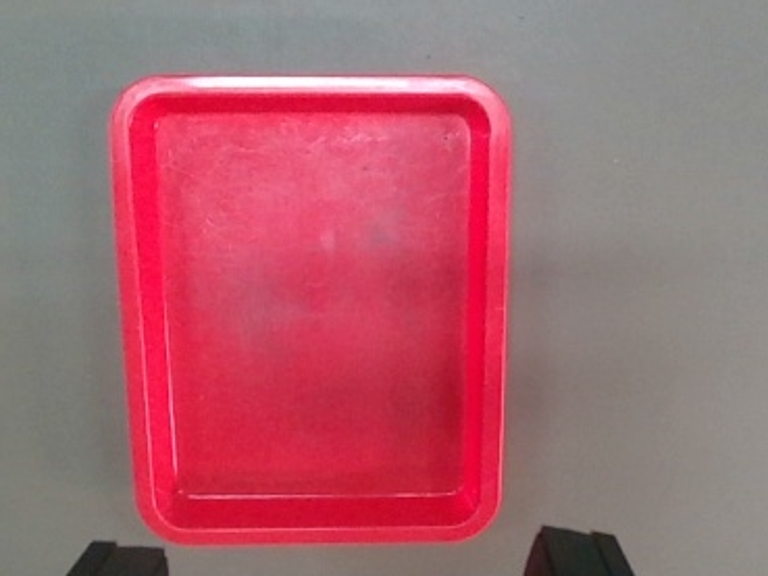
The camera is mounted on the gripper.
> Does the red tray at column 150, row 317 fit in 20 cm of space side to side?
No.
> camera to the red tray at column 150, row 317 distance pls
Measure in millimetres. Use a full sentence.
The red tray at column 150, row 317 appears at a camera distance of 561 mm.
